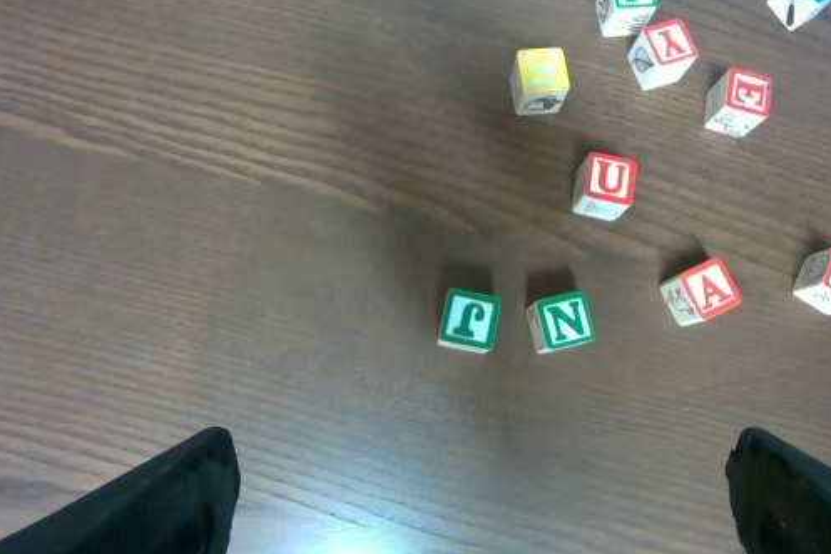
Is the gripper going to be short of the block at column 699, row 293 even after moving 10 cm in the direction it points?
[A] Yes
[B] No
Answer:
A
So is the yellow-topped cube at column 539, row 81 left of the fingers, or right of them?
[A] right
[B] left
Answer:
A
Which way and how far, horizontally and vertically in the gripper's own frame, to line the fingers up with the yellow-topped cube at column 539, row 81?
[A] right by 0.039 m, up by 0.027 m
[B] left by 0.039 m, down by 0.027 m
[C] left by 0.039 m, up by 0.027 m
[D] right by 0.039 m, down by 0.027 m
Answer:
A
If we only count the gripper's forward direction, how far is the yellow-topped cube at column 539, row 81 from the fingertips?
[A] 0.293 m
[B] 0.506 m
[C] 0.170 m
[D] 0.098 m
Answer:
A
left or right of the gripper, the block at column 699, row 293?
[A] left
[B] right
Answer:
B
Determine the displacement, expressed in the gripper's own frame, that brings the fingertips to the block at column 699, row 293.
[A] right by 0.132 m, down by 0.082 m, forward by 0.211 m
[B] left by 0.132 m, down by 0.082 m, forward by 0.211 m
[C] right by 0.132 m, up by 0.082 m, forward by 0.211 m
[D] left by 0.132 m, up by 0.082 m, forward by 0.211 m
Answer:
A
